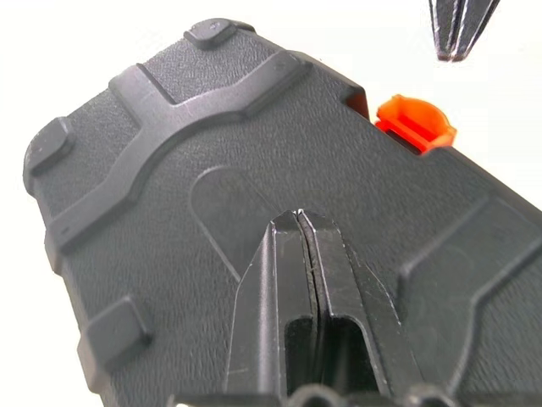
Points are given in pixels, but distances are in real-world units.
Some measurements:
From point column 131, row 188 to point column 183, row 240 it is 39 millimetres.
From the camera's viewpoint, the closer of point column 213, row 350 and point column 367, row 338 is point column 367, row 338.
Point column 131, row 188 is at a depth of 140 millimetres.
